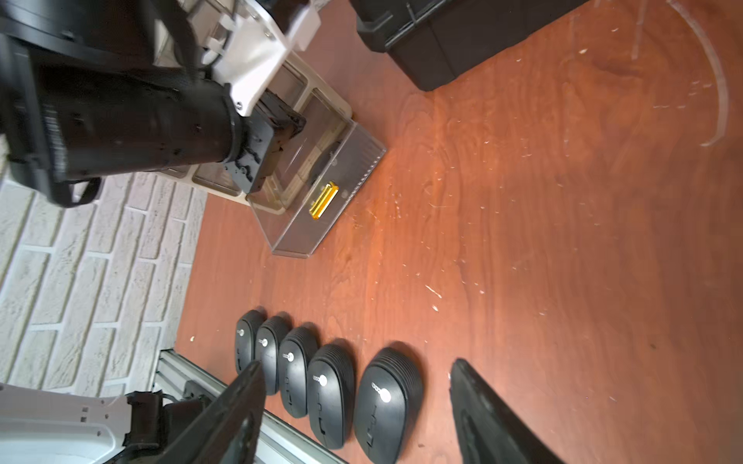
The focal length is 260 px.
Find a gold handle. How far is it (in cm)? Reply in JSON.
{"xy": [329, 192], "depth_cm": 32.5}
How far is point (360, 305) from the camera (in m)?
0.313
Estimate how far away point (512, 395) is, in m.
0.204
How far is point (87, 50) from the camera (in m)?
0.114
